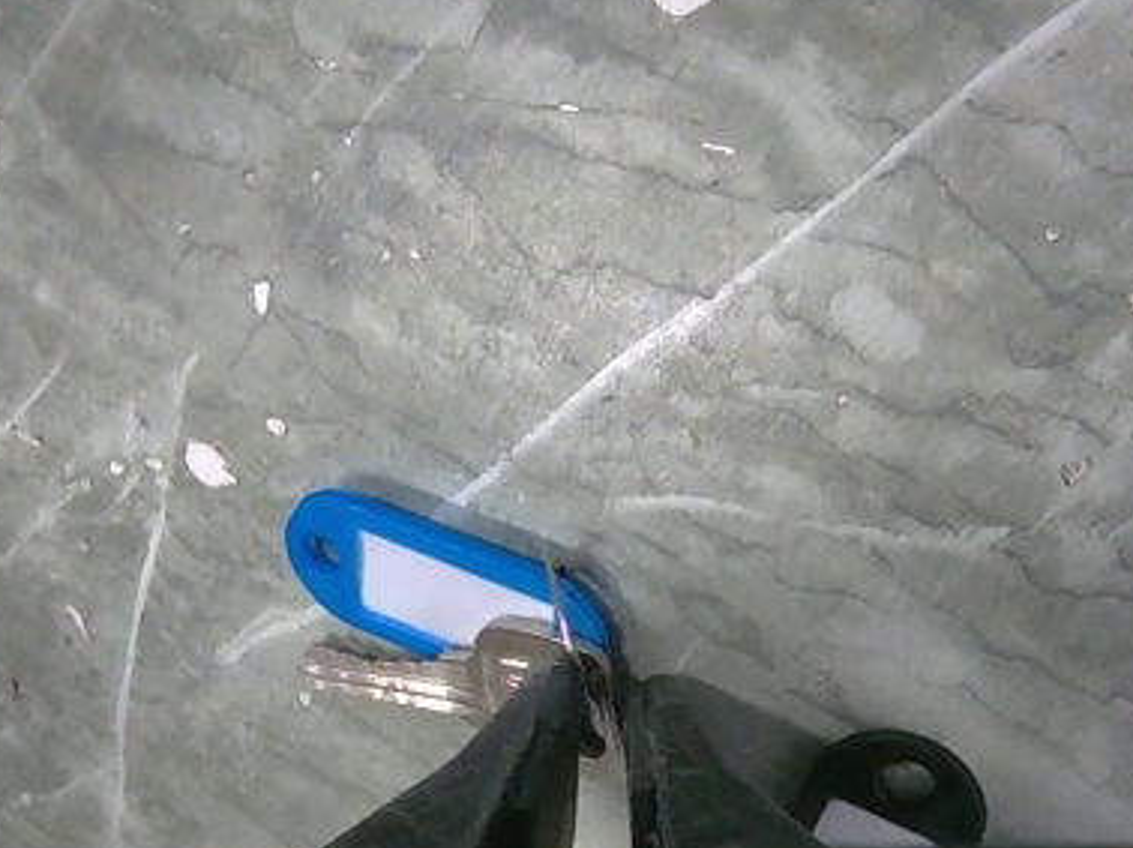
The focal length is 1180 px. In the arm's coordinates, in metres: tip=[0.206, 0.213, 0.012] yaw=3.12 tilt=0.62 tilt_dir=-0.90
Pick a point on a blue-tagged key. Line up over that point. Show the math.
Blue-tagged key: at (409, 579)
Spot straight below the gripper: (635, 670)
Error right in the image: about -0.031 m
Error up in the image: about 0.008 m
Image right, in the arm's axes = (cos(yaw), sin(yaw)) = (cos(3.12), sin(3.12)) = (-1.000, 0.022)
Image up, in the arm's axes = (-sin(yaw), cos(yaw)) = (-0.022, -1.000)
Move = error right * image right + error up * image up = -0.031 * (-1.000, 0.022) + 0.008 * (-0.022, -1.000) = (0.031, -0.009) m
Goal = tip + move = (0.206, 0.213) + (0.031, -0.009) = (0.237, 0.204) m
Distance to move = sqrt(0.031^2 + (-0.009)^2) = 0.032 m
Lined up before the move (within 0.02 m)? 0.032 >= 0.02, so no
